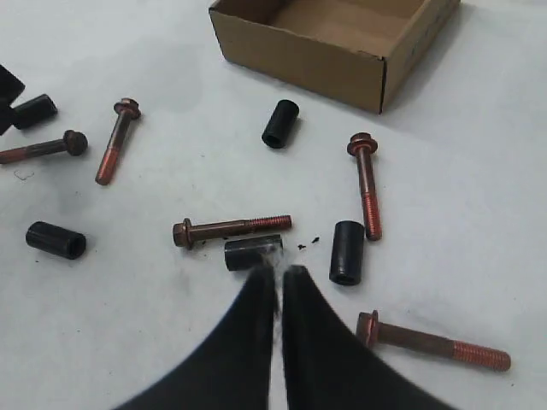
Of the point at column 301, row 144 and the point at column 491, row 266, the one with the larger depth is the point at column 301, row 144.
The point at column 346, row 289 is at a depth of 23.8 cm.
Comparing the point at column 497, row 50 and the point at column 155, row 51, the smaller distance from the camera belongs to the point at column 497, row 50.
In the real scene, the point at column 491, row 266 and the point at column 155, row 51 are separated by 31.8 cm, point to point.
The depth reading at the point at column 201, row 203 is 28.3 cm.
